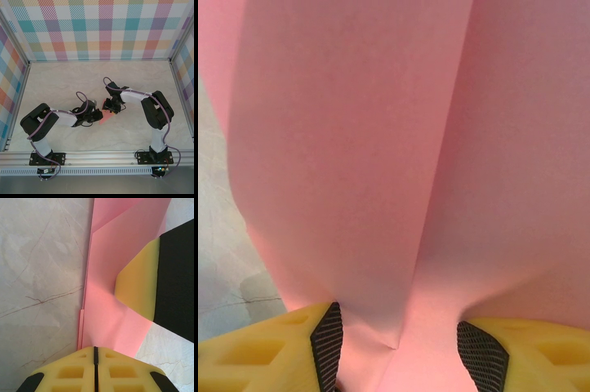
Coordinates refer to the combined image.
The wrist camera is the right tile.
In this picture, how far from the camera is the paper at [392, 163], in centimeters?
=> The depth is 6.6 centimeters.
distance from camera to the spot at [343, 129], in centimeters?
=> About 6.5 centimeters from the camera.
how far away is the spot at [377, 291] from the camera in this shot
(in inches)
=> Depth: 3.3 inches.
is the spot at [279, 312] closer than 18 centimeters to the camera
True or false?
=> true
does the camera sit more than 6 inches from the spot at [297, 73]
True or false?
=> false
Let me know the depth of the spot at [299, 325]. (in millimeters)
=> It's 76 millimeters away.
